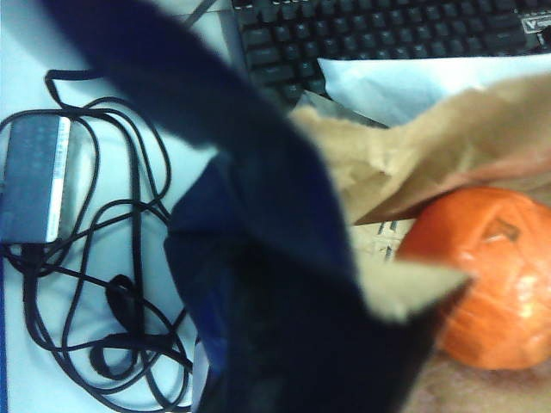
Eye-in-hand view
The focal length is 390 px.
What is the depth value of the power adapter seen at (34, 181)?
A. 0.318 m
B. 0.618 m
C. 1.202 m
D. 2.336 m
A
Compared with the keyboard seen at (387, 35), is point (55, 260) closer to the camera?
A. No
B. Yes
B
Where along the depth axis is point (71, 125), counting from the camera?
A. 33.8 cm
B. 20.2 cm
A
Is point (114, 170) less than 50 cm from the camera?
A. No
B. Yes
B
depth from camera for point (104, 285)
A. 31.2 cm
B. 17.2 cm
A
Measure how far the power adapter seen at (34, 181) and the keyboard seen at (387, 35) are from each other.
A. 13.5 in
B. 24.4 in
A
